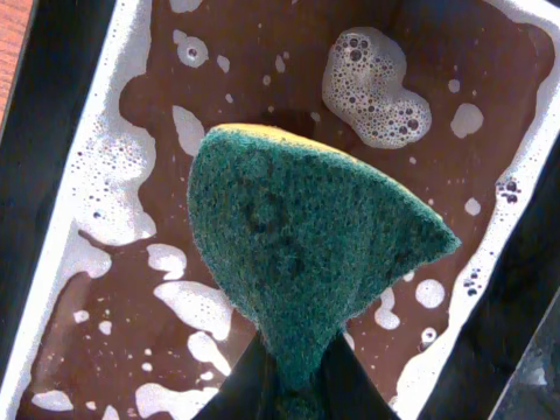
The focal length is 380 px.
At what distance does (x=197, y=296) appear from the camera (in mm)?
157

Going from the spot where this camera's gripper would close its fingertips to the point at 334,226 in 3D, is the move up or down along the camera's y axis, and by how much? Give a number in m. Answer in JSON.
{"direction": "up", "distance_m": 0.030}

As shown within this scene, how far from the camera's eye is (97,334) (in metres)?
0.16

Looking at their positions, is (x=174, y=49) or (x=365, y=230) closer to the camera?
(x=365, y=230)

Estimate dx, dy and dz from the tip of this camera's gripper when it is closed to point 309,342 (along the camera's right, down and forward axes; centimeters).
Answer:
(0.2, -0.7, -1.8)

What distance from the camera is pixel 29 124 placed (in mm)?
120

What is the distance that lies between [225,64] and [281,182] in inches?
3.22

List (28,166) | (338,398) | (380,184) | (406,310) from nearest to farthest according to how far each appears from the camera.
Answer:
1. (338,398)
2. (380,184)
3. (28,166)
4. (406,310)

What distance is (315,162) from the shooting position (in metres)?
0.08

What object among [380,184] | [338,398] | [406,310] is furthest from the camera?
[406,310]

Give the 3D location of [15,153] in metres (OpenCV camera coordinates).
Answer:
(-0.081, -0.017, 0.119)

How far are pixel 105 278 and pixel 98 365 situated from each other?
39 mm

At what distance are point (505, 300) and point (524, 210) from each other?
3.7 centimetres

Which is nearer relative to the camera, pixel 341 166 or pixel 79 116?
pixel 341 166

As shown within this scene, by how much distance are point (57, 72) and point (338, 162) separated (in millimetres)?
101

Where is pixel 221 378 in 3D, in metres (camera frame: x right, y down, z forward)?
(-0.025, 0.072, 0.163)

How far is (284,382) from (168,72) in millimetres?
115

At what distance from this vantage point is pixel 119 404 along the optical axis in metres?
0.17

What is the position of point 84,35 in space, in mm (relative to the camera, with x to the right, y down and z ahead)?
(-66, -59, 130)

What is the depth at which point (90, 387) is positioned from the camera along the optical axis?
0.16 m

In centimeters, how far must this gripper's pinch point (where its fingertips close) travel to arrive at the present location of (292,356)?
1.9

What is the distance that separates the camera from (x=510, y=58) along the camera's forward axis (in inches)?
5.57

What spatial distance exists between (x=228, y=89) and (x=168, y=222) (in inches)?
2.21

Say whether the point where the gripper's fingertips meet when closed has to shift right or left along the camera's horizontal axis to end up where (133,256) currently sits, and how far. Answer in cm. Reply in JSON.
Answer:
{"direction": "left", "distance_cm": 6.2}

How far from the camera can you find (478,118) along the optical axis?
146mm

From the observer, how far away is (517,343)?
5.37 inches

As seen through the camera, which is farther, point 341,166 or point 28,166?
point 28,166
